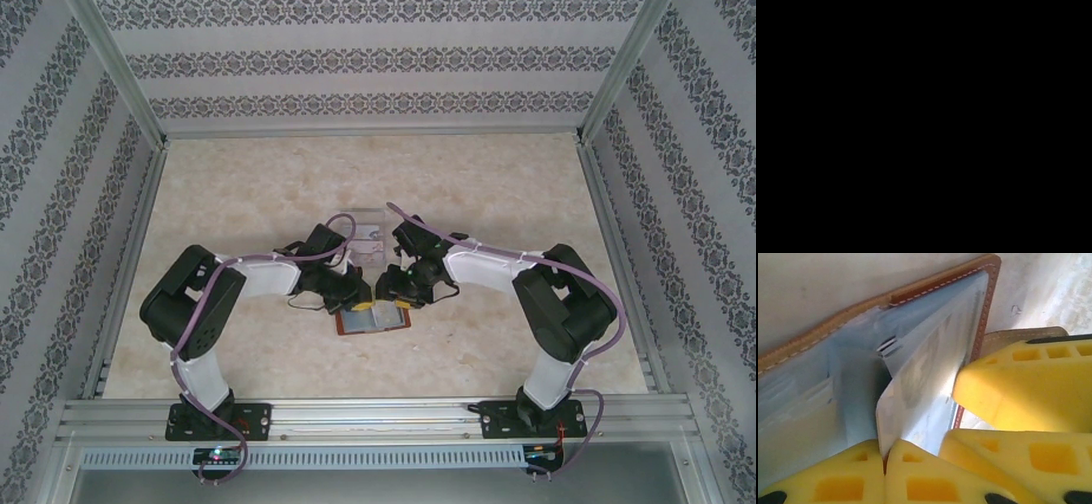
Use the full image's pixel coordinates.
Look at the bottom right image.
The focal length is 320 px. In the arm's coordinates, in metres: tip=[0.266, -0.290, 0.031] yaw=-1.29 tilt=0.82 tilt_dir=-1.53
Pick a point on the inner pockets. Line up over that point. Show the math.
Inner pockets: at (783, 421)
Spot straight below the gripper: (861, 437)
Offset right in the image ~ -0.021 m
Offset up in the image ~ 0.022 m
Image right, in the arm's axes = (cos(yaw), sin(yaw)) = (cos(-1.29), sin(-1.29)) = (0.277, -0.961)
Image up, in the arm's axes = (-sin(yaw), cos(yaw)) = (0.961, 0.277)
Move = offset right * image right + offset up * image up = -0.021 * (0.277, -0.961) + 0.022 * (0.961, 0.277) = (0.015, 0.026) m
New position = tip + move = (0.266, -0.290) + (0.015, 0.026) = (0.281, -0.264) m
Distance to move = sqrt(0.015**2 + 0.026**2) = 0.030 m
Lined up before moving (within 0.02 m)? 0.030 >= 0.02, so no
